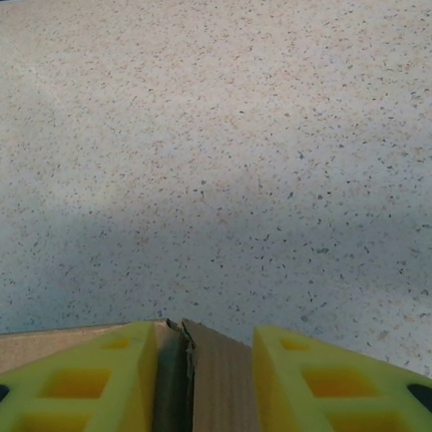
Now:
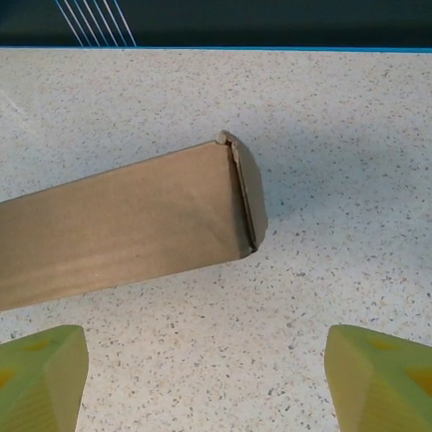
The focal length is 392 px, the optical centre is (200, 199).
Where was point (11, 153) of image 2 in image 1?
[4, 114]
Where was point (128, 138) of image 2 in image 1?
[123, 87]
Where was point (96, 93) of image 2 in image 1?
[92, 39]
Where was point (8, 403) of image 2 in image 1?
on the gripper
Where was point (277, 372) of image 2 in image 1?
hidden
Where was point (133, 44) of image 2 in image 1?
out of view
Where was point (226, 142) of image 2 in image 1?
moved
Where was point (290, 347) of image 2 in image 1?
hidden
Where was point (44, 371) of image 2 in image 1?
on the gripper
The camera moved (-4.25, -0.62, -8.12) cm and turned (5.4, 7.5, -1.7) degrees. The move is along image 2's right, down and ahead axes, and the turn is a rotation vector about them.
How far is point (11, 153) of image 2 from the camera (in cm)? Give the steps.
Match in image 1: (4, 114)
Lens distortion: small
Without the rotation = (4, 114) rotated by (-5.4, -7.5, 1.7) degrees = (-59, 140)
Parallax in x = -59 - 11 = -70 px
Pixels from centre = -59 - 200 = -259 px
Depth = (focal length · move right - pixels from centre · move ahead) / parallax = (392 · (-4.25) - (-259) · (-8.12)) / (-70) = (-1666 - 2103.08) / (-70) = -3769.08 / (-70) = 53.8 cm
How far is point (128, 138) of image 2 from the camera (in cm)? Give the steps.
Match in image 1: (123, 87)
Lens distortion: small
Without the rotation = (123, 87) rotated by (-5.4, -7.5, 1.7) degrees = (73, 120)
Parallax in x = 73 - 128 = -55 px
Pixels from centre = 73 - 200 = -127 px
Depth = (focal length · move right - pixels from centre · move ahead) / parallax = (392 · (-4.25) - (-127) · (-8.12)) / (-55) = (-1666 - 1031.24) / (-55) = -2697.24 / (-55) = 49.0 cm
